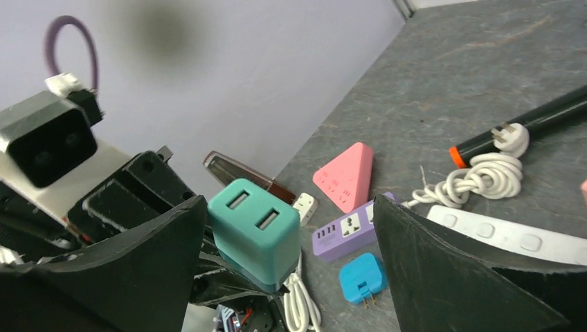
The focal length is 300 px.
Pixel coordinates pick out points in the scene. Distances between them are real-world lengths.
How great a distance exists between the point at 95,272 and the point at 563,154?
0.458 m

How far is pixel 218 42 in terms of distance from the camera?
68.8 centimetres

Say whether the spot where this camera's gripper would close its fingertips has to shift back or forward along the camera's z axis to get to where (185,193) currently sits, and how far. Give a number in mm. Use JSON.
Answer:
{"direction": "forward", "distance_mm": 48}

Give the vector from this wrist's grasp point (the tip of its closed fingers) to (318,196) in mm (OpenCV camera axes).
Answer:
(56, 44, 469)

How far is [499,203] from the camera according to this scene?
365mm

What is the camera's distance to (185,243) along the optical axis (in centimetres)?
12.0

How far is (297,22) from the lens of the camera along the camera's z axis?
732mm

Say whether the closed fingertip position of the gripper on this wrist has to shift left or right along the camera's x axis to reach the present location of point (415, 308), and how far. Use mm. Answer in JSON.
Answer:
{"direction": "right", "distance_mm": 42}

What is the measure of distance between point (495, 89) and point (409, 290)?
47.8cm

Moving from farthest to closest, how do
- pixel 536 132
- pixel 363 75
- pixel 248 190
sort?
pixel 363 75
pixel 536 132
pixel 248 190

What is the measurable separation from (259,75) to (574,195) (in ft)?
2.070

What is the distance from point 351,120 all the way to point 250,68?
0.913 feet

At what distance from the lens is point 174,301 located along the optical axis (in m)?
0.108

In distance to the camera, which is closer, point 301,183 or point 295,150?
point 301,183

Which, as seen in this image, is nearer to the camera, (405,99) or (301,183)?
(405,99)

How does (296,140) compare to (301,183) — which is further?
(296,140)

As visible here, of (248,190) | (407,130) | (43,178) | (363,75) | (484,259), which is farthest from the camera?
(363,75)

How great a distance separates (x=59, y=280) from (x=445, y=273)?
0.089 m

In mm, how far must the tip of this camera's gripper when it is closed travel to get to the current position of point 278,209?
15

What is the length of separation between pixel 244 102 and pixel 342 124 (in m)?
0.254

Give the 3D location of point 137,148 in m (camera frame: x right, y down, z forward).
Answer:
(-0.368, -0.045, 0.707)

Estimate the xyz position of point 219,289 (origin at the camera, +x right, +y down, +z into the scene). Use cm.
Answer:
(-4.8, 8.1, 19.8)

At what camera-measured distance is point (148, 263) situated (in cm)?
8.9

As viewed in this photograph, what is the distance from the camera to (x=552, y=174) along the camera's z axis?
1.123ft

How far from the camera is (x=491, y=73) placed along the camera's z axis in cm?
48.3

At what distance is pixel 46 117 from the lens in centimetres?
15.7

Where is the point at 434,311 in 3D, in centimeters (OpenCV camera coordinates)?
(4.1, 4.2, 8.6)
